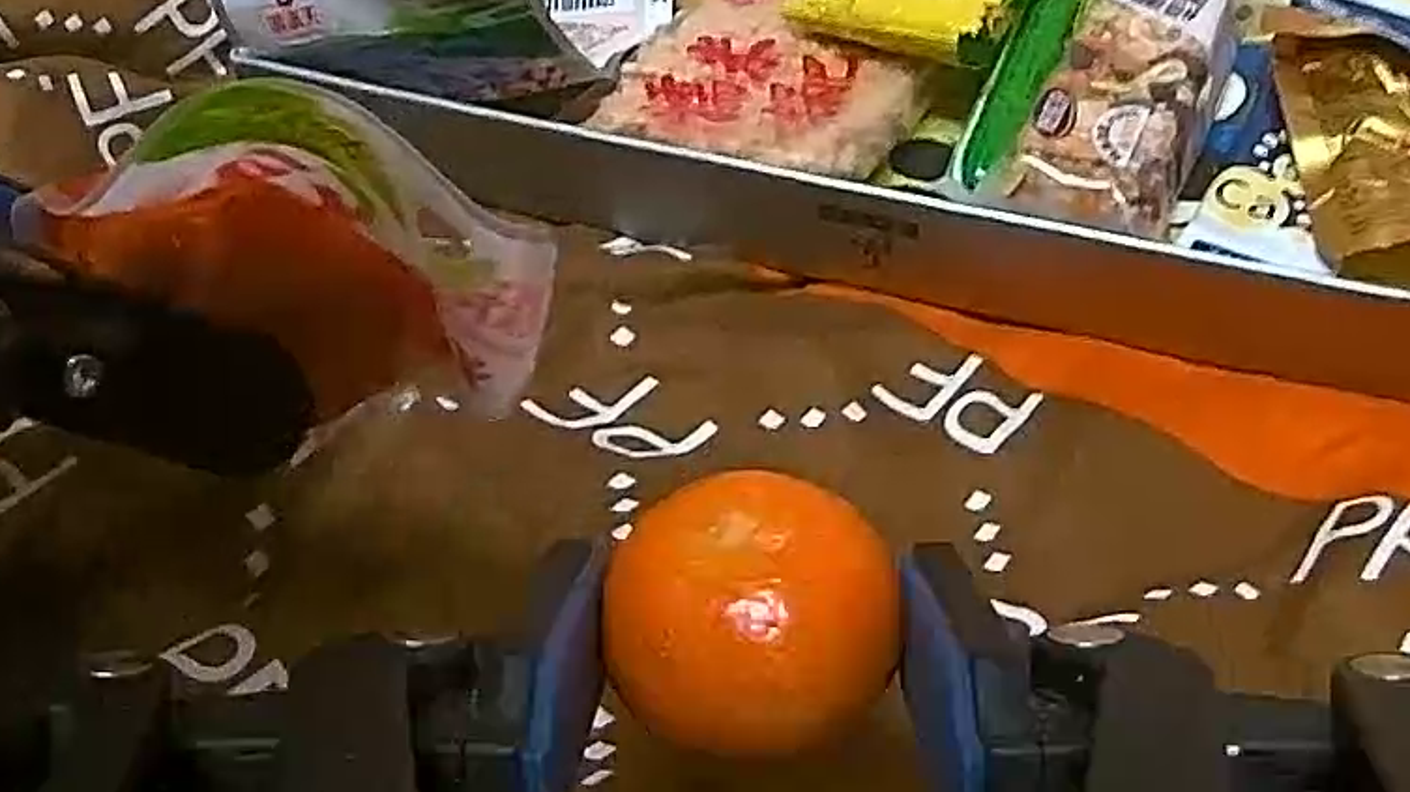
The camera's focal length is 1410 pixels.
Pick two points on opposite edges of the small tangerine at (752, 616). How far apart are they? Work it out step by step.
Actual span ~ 2.9 cm
Edges: (752, 469), (752, 762)
Span in pixels = 762 - 469 = 293 px
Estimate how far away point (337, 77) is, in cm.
34.8
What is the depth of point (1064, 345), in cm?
31.2
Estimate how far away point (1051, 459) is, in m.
0.285
